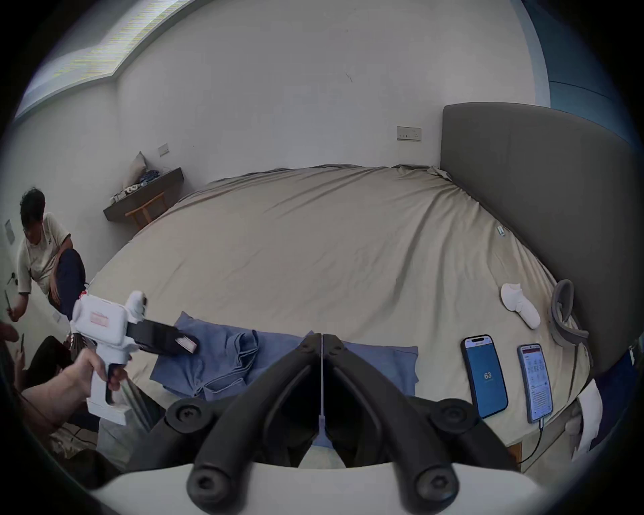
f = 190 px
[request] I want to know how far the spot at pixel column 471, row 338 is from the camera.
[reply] 0.253 m.
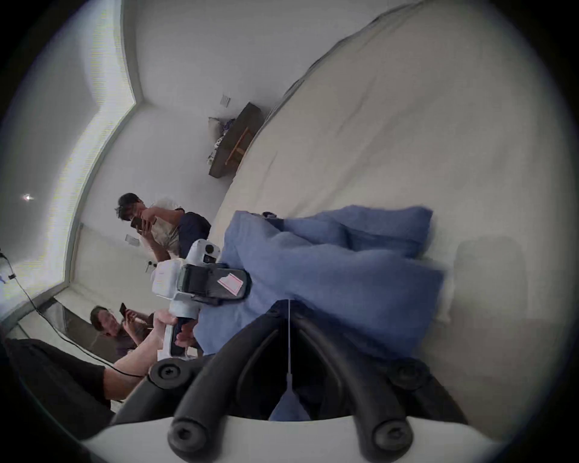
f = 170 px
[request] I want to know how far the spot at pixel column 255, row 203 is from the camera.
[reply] 0.371 m.
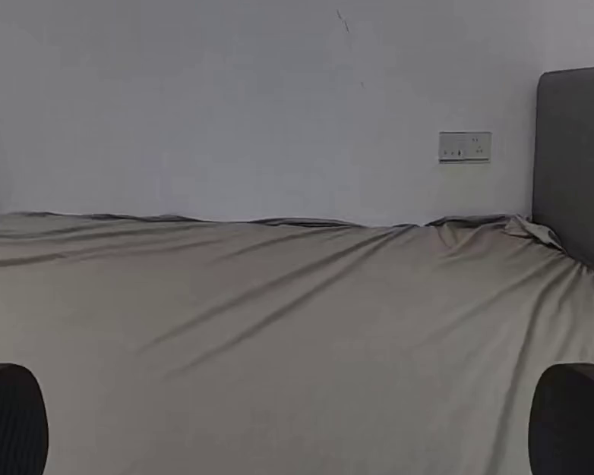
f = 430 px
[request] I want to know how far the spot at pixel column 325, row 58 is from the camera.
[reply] 1.248 m.
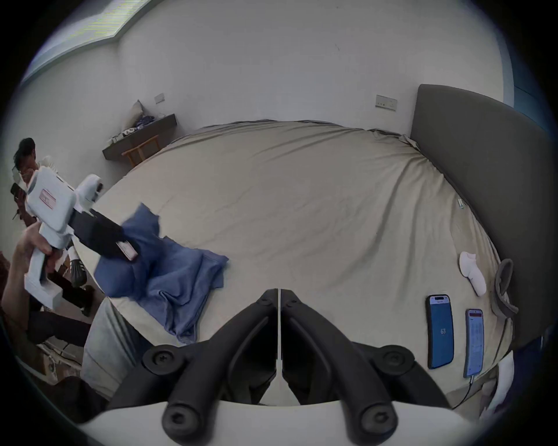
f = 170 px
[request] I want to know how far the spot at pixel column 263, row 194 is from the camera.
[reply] 0.472 m.
